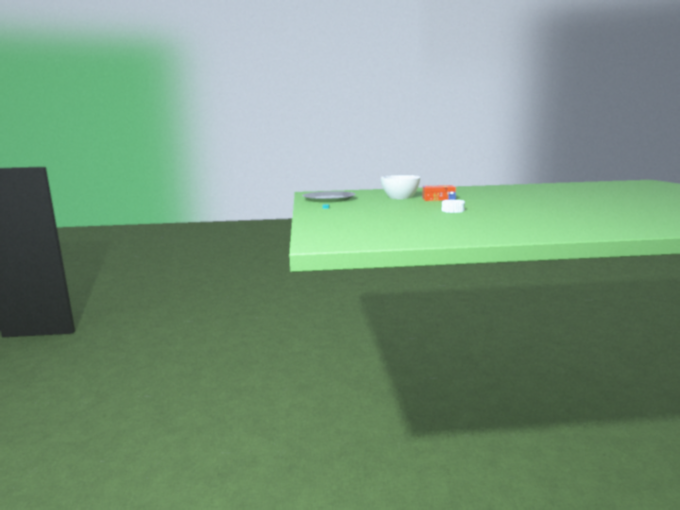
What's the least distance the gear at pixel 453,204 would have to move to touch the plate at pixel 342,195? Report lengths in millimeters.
272
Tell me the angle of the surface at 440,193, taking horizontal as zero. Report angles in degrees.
90
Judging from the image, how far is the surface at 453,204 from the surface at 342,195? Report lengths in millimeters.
387
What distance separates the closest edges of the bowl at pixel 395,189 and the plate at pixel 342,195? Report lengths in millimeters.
78
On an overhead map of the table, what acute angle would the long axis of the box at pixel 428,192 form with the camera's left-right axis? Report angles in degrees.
1
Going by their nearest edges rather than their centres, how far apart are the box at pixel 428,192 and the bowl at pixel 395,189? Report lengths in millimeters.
13
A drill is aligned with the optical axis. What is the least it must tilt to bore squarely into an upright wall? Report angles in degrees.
15
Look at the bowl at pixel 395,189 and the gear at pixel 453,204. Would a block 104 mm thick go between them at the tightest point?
Yes
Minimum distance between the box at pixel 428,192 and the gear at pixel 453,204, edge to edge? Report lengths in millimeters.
135
